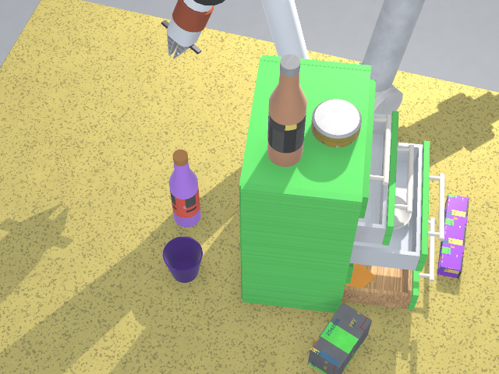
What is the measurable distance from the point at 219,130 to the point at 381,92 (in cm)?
40.8

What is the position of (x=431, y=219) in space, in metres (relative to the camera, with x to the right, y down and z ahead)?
(0.389, 0.069, 1.828)

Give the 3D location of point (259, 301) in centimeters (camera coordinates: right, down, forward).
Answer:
(2.0, 23.6, 176.6)

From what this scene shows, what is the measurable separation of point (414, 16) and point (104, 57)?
0.829 metres

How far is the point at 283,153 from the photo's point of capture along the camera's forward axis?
4.636 ft

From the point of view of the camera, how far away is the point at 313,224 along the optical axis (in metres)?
1.484

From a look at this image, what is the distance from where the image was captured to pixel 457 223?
1843 millimetres

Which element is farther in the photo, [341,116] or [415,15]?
[415,15]

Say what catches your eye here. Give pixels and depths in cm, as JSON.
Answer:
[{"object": "can", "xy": [336, 123], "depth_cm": 145.0}, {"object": "bottle", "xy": [287, 115], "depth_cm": 132.8}]

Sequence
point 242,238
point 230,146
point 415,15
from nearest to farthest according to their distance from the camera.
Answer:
point 242,238 → point 415,15 → point 230,146

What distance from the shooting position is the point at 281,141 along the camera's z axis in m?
1.385

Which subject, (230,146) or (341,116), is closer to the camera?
(341,116)

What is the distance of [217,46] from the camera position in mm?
2171

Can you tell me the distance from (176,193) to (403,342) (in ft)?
1.813

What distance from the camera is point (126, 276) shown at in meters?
1.813

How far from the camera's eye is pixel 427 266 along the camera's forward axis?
5.992 feet

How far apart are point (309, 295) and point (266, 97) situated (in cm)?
43.1

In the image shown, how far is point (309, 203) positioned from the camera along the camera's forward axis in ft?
4.690
